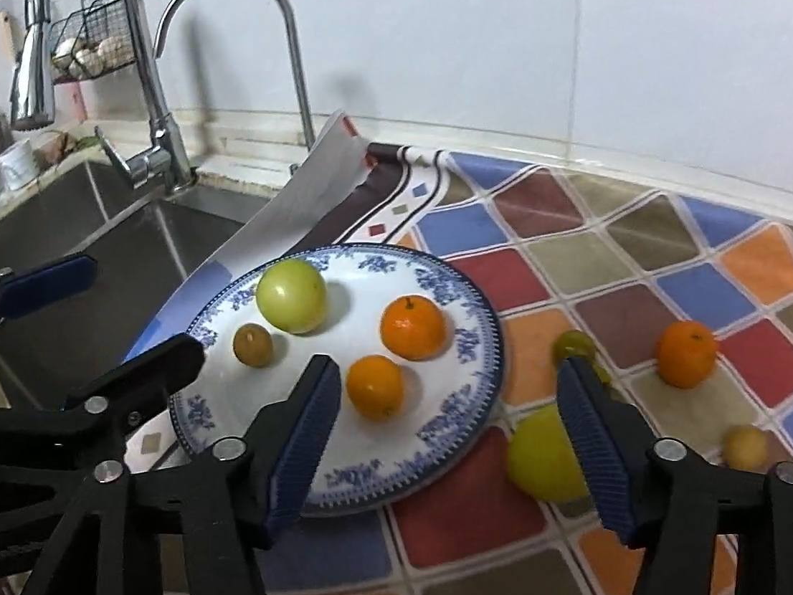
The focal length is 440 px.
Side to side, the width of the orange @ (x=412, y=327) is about 4 centimetres.
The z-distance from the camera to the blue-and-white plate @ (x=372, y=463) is 20 centimetres.
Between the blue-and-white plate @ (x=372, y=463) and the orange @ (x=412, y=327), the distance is 8 centimetres.
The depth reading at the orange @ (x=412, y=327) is 26 centimetres.
